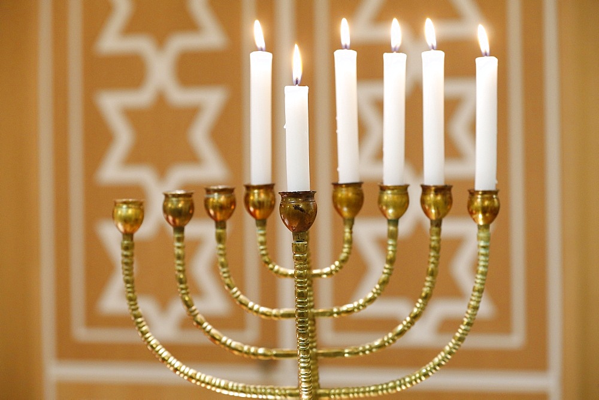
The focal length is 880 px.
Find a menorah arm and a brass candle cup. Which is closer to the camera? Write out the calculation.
Menorah arm: at (414, 312), depth ≈ 57.8 cm
Brass candle cup: at (298, 210), depth ≈ 49.4 cm
Compare the depths: 49.4 < 57.8
Closer to the camera: brass candle cup
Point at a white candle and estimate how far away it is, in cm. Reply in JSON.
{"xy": [433, 110], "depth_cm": 55.3}
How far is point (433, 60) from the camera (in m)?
0.547
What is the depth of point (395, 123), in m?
0.557
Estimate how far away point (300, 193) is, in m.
0.493
